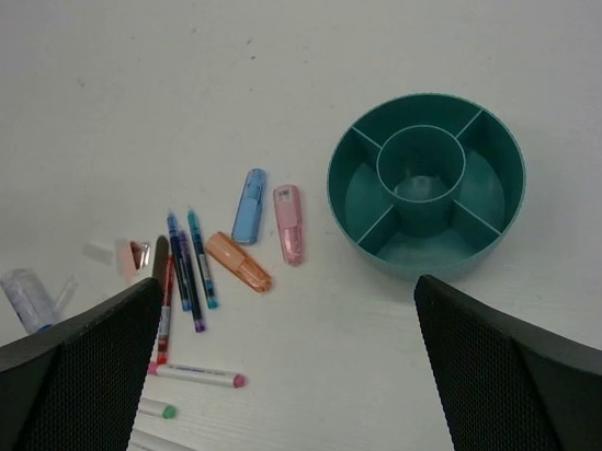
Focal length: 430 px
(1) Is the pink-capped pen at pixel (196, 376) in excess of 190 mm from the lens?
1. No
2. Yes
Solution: 2. Yes
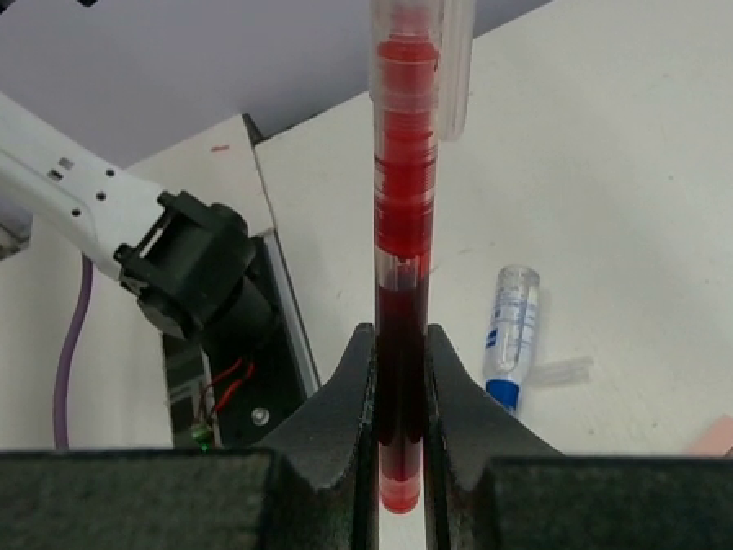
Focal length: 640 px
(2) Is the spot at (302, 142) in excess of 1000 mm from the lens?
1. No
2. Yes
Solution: 1. No
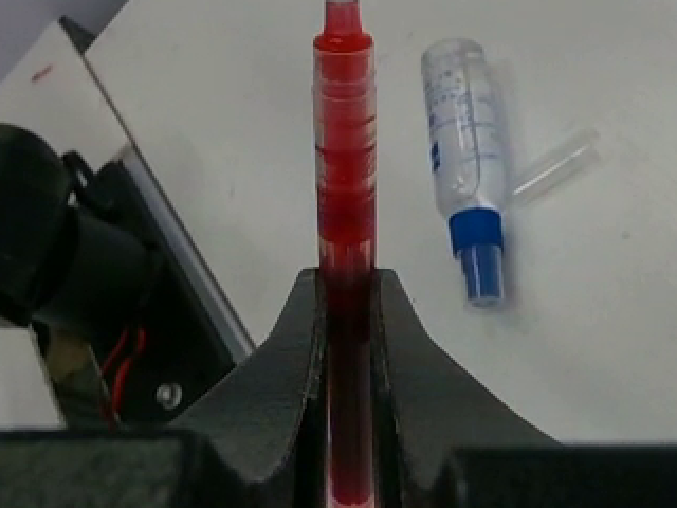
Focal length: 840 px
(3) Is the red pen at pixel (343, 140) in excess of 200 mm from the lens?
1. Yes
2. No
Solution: 2. No
